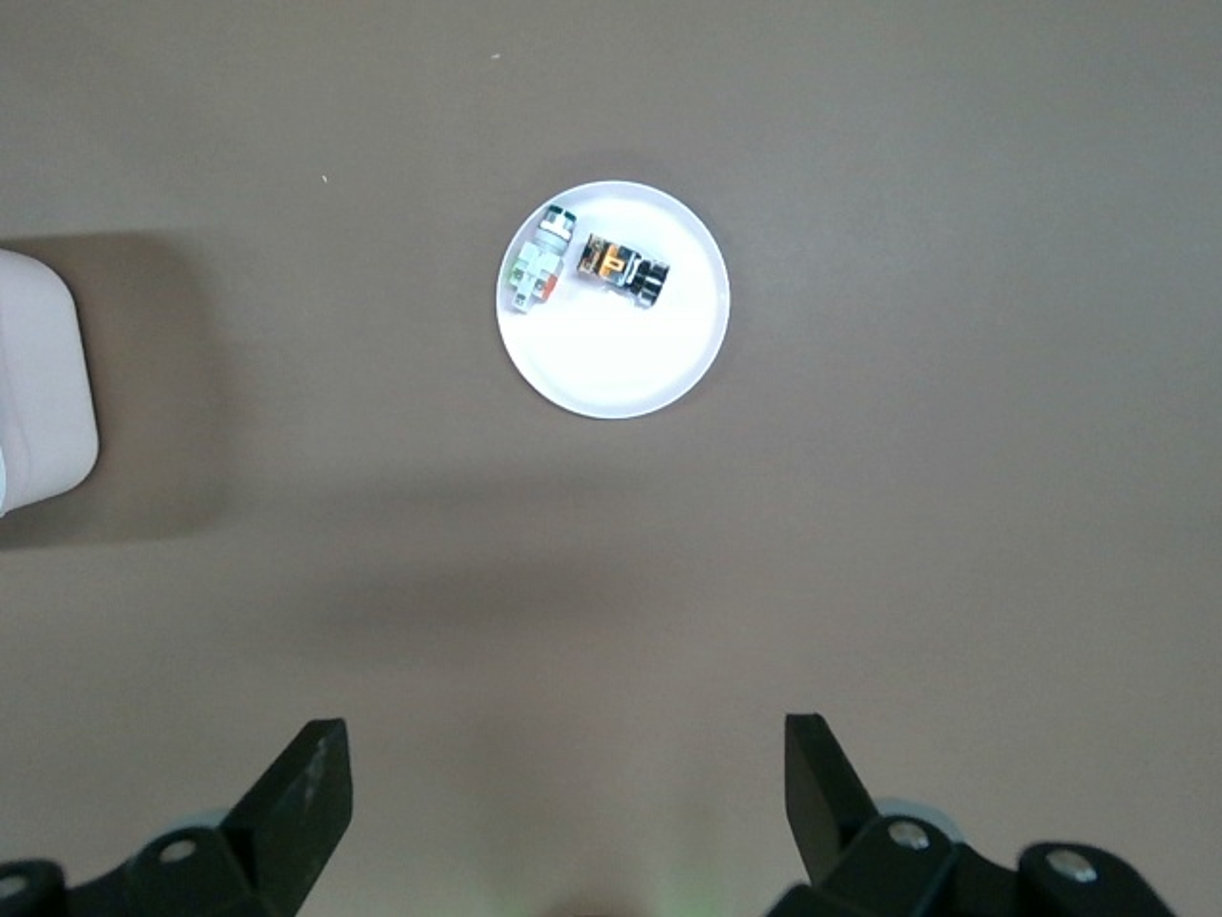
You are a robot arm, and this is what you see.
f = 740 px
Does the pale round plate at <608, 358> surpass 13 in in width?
nope
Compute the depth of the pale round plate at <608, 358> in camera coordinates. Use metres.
0.602 m
